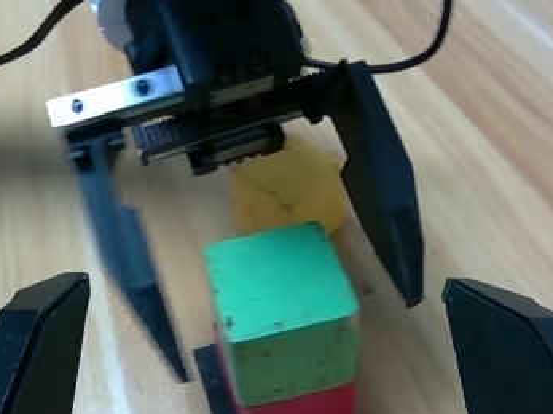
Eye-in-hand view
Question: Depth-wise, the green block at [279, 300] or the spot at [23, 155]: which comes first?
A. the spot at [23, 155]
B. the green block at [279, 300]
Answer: B

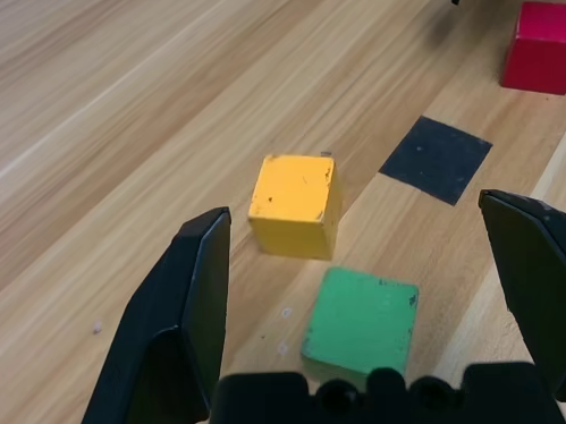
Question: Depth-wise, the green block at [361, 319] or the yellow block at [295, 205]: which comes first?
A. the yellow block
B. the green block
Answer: B

